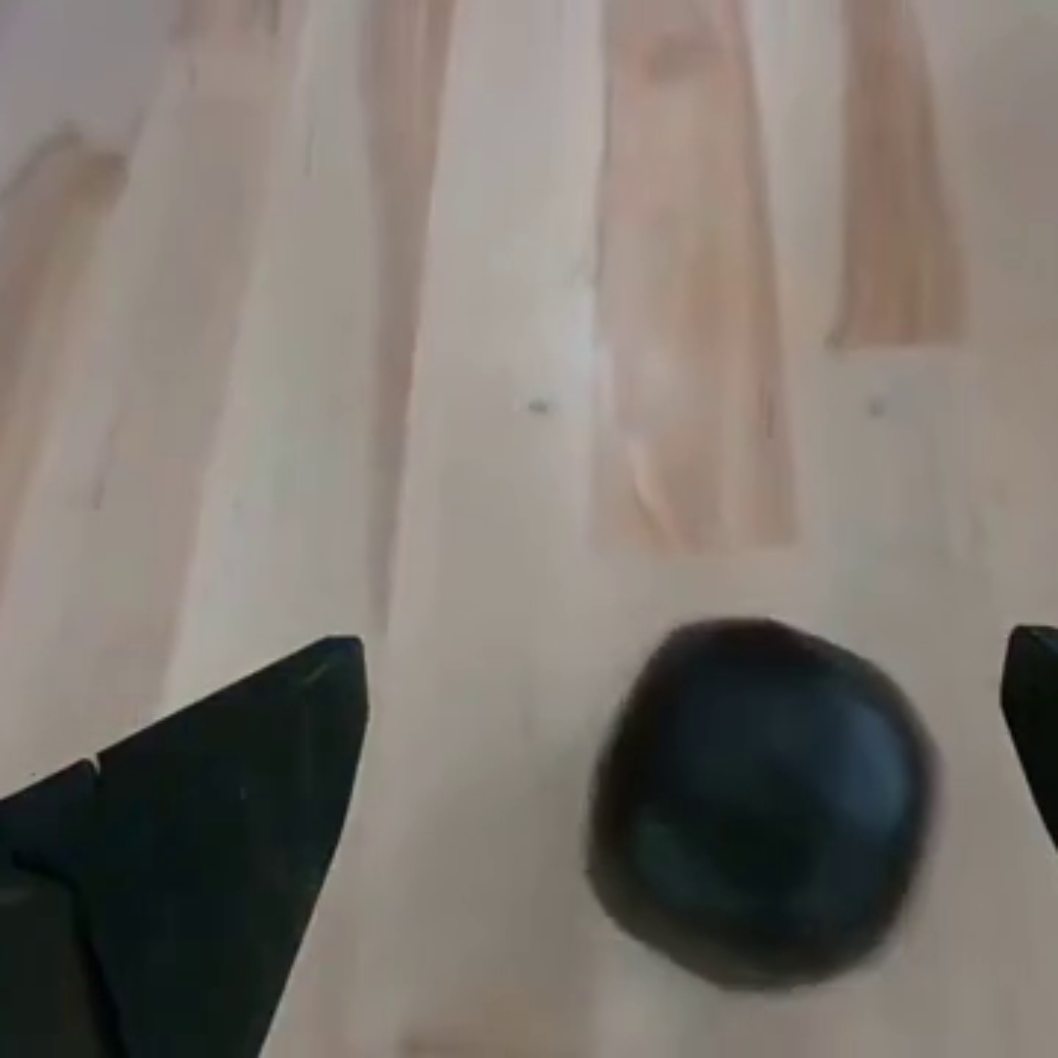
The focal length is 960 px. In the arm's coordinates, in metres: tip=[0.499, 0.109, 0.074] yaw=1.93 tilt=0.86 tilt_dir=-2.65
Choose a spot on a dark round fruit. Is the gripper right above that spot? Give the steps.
Dark round fruit: at (759, 792)
Spot straight below the gripper: (728, 763)
Gap right in the image ~ 0.005 m
Gap up in the image ~ -0.005 m
Image right, in the arm's axes = (cos(yaw), sin(yaw)) = (cos(1.93), sin(1.93)) = (-0.352, 0.936)
Image up, in the arm's axes = (-sin(yaw), cos(yaw)) = (-0.936, -0.352)
Move = gap right * image right + gap up * image up = 0.005 * (-0.352, 0.936) + (-0.005) * (-0.936, -0.352) = (0.003, 0.006) m
Target = tip + move = (0.499, 0.109) + (0.003, 0.006) = (0.502, 0.115) m
Distance to move = sqrt(0.003**2 + 0.006**2) = 0.007 m
Lined up (within 0.02 m)? 0.007 < 0.02, so yes
